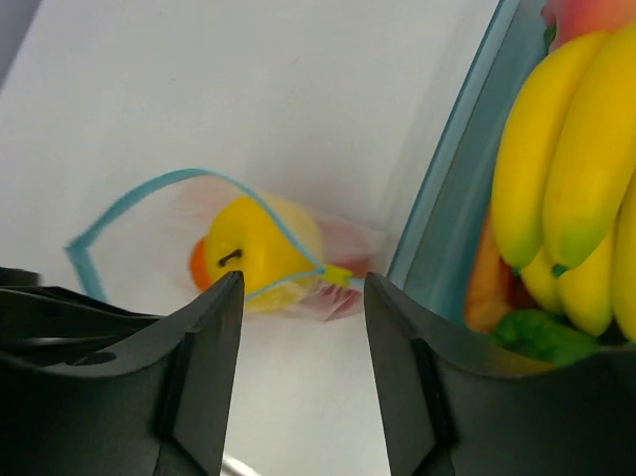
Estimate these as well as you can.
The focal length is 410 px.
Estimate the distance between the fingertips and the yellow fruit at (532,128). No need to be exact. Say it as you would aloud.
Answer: Seventeen centimetres.
